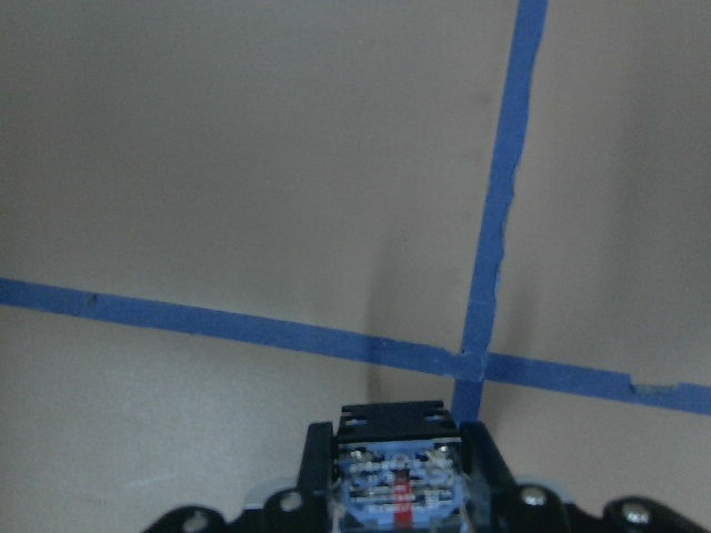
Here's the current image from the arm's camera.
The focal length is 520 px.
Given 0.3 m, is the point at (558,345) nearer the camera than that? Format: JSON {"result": true}
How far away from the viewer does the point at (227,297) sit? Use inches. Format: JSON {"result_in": 7.3}
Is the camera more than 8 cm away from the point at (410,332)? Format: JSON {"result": true}
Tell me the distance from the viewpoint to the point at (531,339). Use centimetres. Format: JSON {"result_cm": 17.8}
